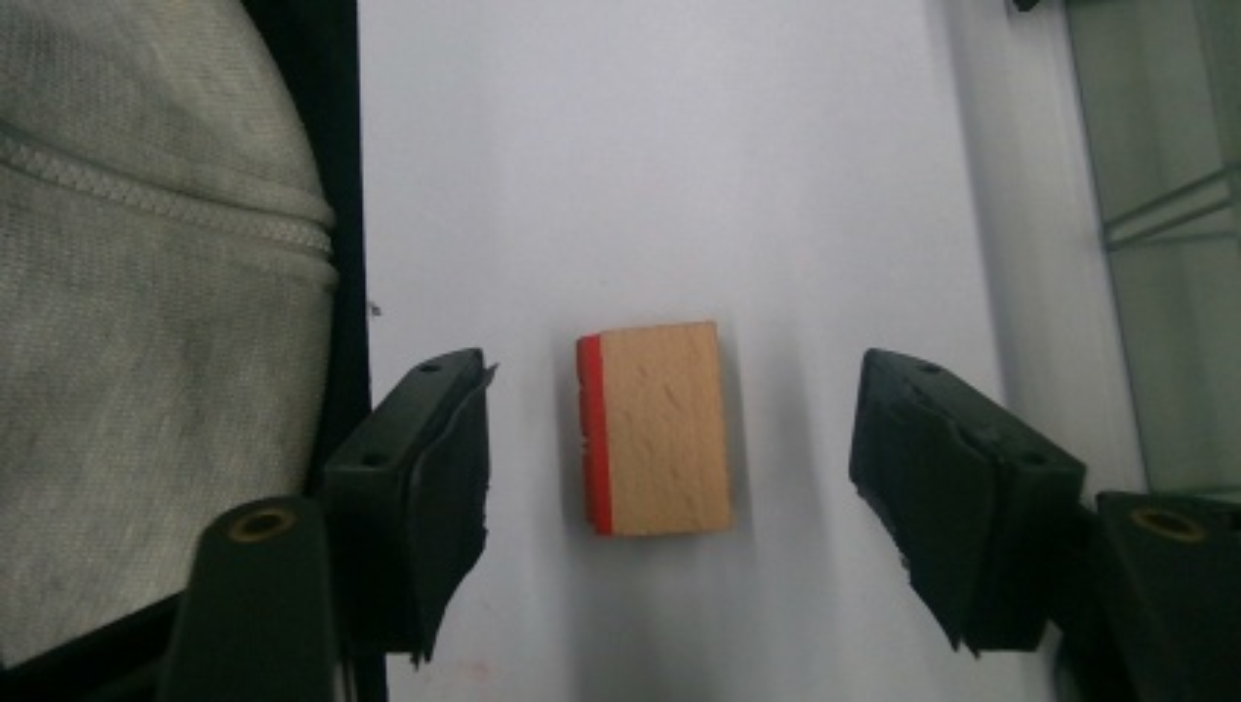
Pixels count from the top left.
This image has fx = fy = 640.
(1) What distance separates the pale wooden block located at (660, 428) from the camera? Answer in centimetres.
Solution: It's roughly 10.9 cm from the lens.
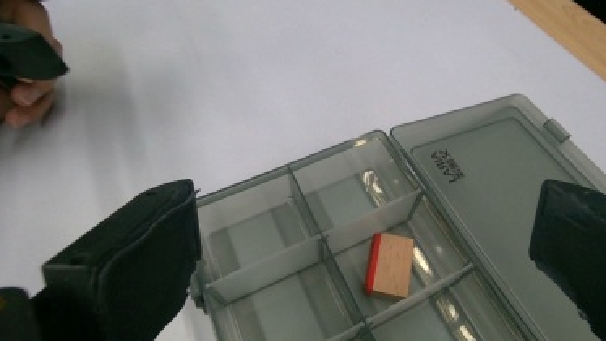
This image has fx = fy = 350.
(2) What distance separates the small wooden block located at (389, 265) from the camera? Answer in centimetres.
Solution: It's roughly 20.5 cm from the lens.
